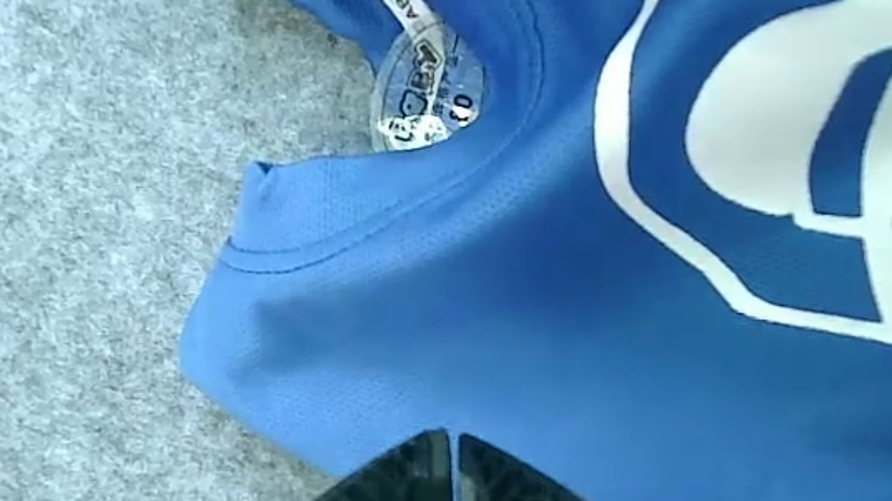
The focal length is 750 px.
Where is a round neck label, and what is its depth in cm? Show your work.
Pixel: (431, 77)
Edges: (376, 85), (483, 85)
Size in pixels = 483 − 376 = 107 px
Actual size ≈ 2.4 cm
Depth = focal length × actual size / size in pixels = 750 × 2.4 / 107 = 16.8 cm
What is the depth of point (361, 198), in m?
0.150
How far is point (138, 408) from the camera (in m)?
0.214
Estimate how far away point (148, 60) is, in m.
0.187
